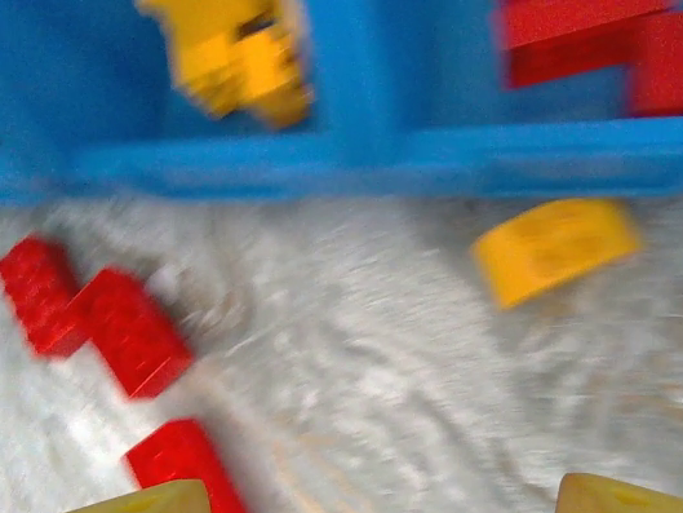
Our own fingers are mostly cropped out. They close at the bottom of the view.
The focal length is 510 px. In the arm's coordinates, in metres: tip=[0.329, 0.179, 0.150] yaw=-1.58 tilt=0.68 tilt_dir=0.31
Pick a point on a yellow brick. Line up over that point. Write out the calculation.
Yellow brick: at (548, 246)
Going straight down, the gripper lands at: (460, 450)
Gap right in the image: about 0.041 m
Gap up in the image: about 0.081 m
Image right, in the arm's axes = (cos(yaw), sin(yaw)) = (cos(-1.58), sin(-1.58)) = (-0.009, -1.000)
Image up, in the arm's axes = (-sin(yaw), cos(yaw)) = (1.000, -0.009)
Move = gap right * image right + gap up * image up = 0.041 * (-0.009, -1.000) + 0.081 * (1.000, -0.009) = (0.081, -0.042) m
Goal = tip + move = (0.329, 0.179) + (0.081, -0.042) = (0.410, 0.137) m
Distance to move = sqrt(0.081^2 + (-0.042)^2) = 0.091 m
Lined up before moving (within 0.02 m)? 0.091 >= 0.02, so no
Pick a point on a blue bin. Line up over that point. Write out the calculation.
Blue bin: at (416, 116)
Going straight down, the gripper lands at: (460, 450)
Gap right in the image: about -0.007 m
Gap up in the image: about 0.137 m
Image right, in the arm's axes = (cos(yaw), sin(yaw)) = (cos(-1.58), sin(-1.58)) = (-0.009, -1.000)
Image up, in the arm's axes = (-sin(yaw), cos(yaw)) = (1.000, -0.009)
Move = gap right * image right + gap up * image up = -0.007 * (-0.009, -1.000) + 0.137 * (1.000, -0.009) = (0.137, 0.006) m
Goal = tip + move = (0.329, 0.179) + (0.137, 0.006) = (0.466, 0.185) m
Distance to move = sqrt(0.137^2 + 0.006^2) = 0.137 m
Lined up before moving (within 0.02 m)? 0.137 >= 0.02, so no
